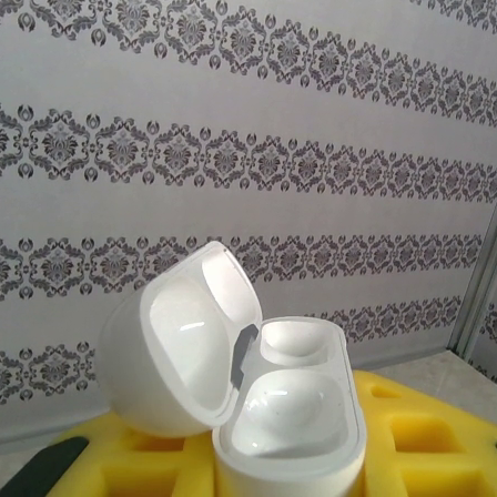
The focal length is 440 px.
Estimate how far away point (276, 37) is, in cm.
50.4
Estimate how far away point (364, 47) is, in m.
0.57
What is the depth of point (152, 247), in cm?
52.1
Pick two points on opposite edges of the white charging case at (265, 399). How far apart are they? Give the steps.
Real span ~ 3.8 cm
Endpoints: (131, 297), (358, 471)
Span in the image = sqrt((358 - 131)**2 + (471 - 297)**2) = 286 px
